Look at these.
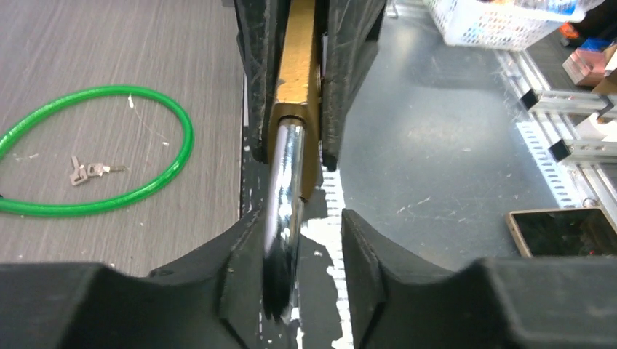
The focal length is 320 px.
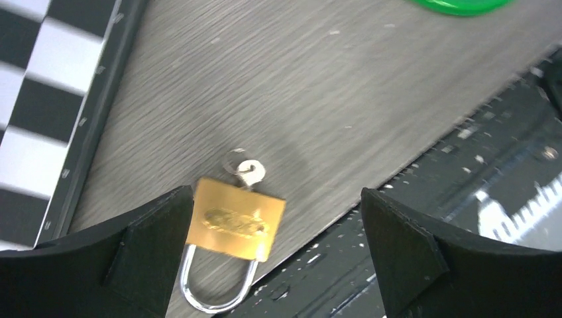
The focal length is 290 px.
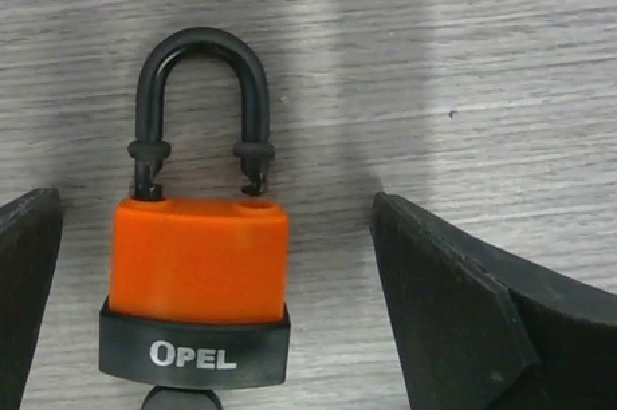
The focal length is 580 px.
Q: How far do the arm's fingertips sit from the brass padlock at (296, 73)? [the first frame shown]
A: About 3.0 inches.
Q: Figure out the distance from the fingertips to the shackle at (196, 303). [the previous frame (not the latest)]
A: 5.2 inches from the fingertips.
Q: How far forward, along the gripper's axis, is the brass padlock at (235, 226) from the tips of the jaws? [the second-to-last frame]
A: Approx. 0.6 inches.
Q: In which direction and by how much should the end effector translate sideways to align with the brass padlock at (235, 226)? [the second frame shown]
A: Probably 1.2 inches to the left.
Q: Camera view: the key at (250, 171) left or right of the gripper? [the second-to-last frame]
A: Left, no doubt.
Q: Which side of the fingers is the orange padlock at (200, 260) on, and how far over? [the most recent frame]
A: 0.1 inches to the left to line up with the orange padlock at (200, 260).
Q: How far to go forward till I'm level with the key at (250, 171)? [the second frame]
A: Close to 2.2 inches.
